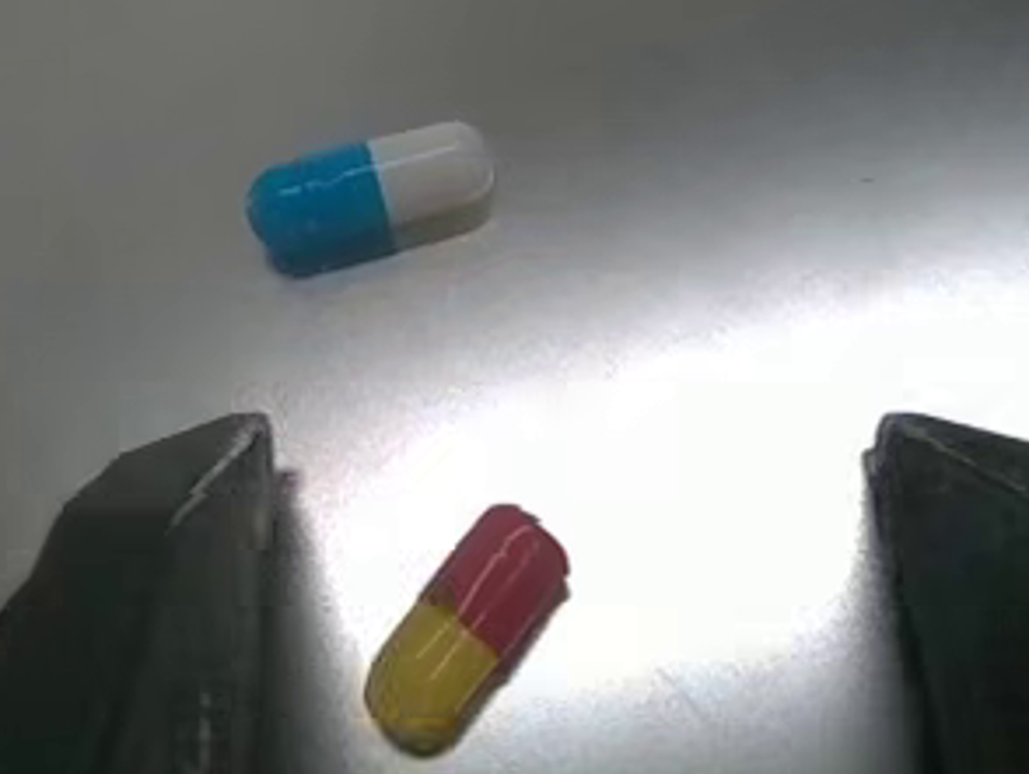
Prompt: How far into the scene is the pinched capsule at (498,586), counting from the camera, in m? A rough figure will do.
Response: Around 0.10 m.

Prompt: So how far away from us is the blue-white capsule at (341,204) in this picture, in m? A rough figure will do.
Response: Approximately 0.11 m.

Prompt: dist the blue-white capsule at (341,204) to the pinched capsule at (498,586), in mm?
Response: Straight line: 33 mm.

